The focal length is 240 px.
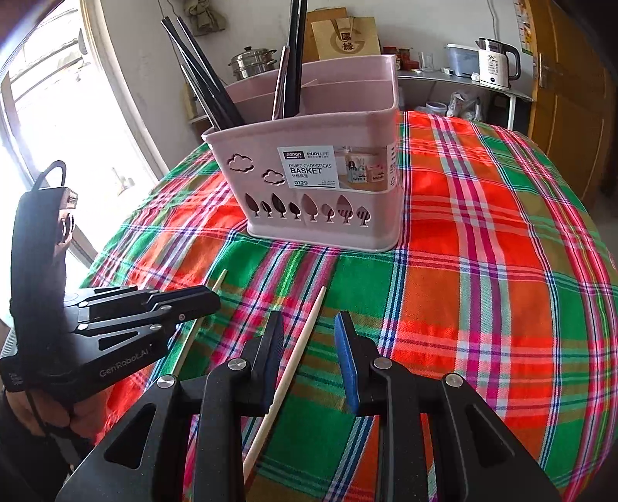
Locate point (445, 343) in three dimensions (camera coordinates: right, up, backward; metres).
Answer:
(0.086, -0.052, -0.123)

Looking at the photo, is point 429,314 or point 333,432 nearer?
point 333,432

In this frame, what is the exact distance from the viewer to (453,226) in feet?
0.58

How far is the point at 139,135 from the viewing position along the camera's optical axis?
939 millimetres

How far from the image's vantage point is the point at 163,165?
1.11 metres

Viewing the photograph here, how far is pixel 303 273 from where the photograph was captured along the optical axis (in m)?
0.18

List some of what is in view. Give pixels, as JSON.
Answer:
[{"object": "blown-out window", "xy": [41, 115]}]

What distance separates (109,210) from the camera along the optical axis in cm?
248.6

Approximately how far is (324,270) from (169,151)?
4.520ft

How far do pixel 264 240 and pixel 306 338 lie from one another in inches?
4.16

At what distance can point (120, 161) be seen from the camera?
2414 millimetres

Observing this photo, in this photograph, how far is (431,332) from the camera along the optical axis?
0.427 ft

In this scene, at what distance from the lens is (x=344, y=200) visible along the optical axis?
16.3 centimetres

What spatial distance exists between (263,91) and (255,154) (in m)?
0.10

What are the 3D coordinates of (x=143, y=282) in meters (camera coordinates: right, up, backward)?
(-0.186, -0.026, -0.223)

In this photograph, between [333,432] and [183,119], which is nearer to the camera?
[333,432]

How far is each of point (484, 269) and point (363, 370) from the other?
0.14 meters

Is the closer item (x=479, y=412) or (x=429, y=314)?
(x=479, y=412)
